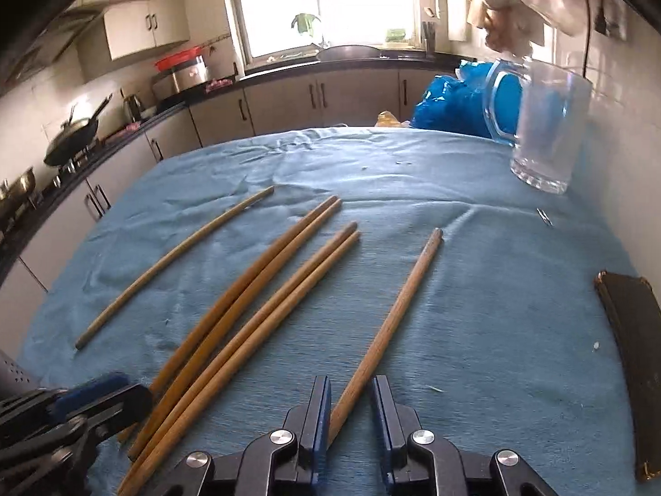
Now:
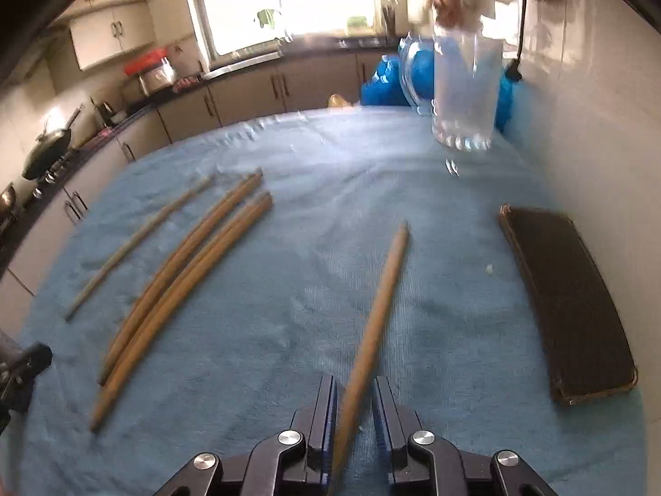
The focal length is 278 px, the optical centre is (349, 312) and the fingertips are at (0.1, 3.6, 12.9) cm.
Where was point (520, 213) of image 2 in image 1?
[614, 281]
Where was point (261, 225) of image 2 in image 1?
[344, 267]
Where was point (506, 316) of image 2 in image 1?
[609, 401]
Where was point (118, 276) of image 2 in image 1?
[146, 304]
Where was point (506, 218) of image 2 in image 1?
[605, 286]
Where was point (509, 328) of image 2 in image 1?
[611, 414]
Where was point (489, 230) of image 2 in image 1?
[589, 298]
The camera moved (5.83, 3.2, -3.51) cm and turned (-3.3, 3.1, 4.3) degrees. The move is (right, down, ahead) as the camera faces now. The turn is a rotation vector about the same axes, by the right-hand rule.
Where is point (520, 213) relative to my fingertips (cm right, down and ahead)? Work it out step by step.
In image 1: (614, 281)
Lens distortion: too large to triangulate
Depth ≈ 18.6 cm
Right of the camera ≈ 14.0 cm
Down from the camera ≈ -8.0 cm
From the fingertips = (right, down, depth) - fingertips = (14.0, -8.0, 18.6) - (0.1, 3.6, 12.9) = (13.9, -11.6, 5.7) cm
If I closed now, would that point be between the fingertips? no
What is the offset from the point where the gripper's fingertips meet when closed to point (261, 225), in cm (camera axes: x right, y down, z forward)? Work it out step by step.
In image 1: (344, 267)
Lens distortion: too large to triangulate
Depth ≈ 20.8 cm
Right of the camera ≈ -7.1 cm
Down from the camera ≈ -7.0 cm
From the fingertips = (right, down, depth) - fingertips = (-7.1, -7.0, 20.8) - (0.1, 3.6, 12.9) = (-7.2, -10.6, 7.9) cm
If I closed now, would that point be between the fingertips? no
